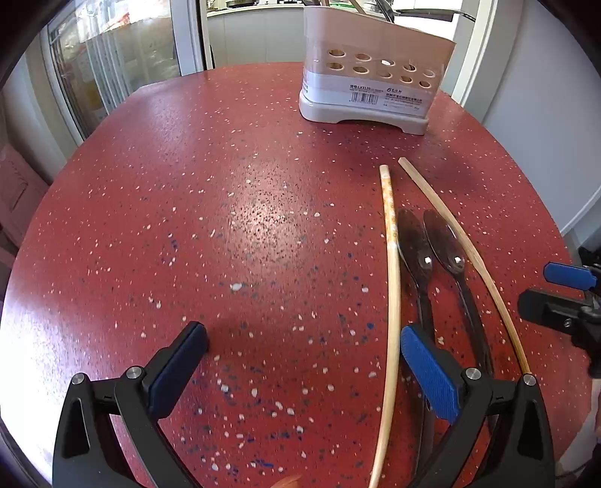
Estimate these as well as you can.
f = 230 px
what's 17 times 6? it's 102
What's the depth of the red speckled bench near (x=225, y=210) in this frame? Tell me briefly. It's 15.5 centimetres away.
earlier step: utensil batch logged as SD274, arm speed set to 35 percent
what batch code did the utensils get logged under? the utensils were logged under batch SD274.
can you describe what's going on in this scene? a rounded red speckled table has two dark spoons and a pair of light sticks lying on its right side. a pale plastic basket with holes and a label stands at the far end, and black gripper jaws with blue pads show at the bottom and right edges.
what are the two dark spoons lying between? two light wooden sticks
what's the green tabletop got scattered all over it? the tabletop is actually red, and it's covered in small white and dark speckles.
